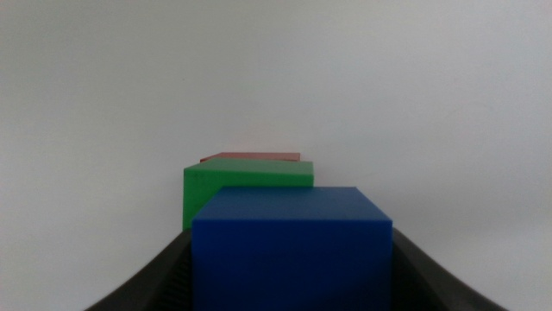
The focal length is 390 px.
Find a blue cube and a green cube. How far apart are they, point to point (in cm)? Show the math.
Blue cube: pixel (291, 243), depth ≈ 10.6 cm
Green cube: pixel (217, 173), depth ≈ 15.1 cm
Offset across the image ≈ 3.2 cm
Depth offset = 15.1 − 10.6 = 4.5 cm
Straight-line distance = √(offset across the image² + depth offset²) = √(3.2² + 4.5²) = 5.5 cm
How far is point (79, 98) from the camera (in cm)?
24.0
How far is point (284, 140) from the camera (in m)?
0.240
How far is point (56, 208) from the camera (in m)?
0.244
